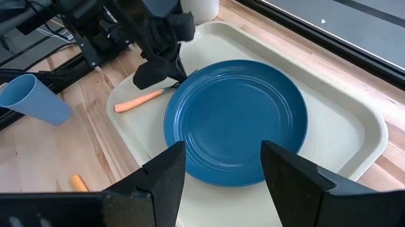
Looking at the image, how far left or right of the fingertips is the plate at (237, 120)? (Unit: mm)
Right by 47 millimetres.

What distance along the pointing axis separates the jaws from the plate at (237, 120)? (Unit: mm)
253 millimetres.

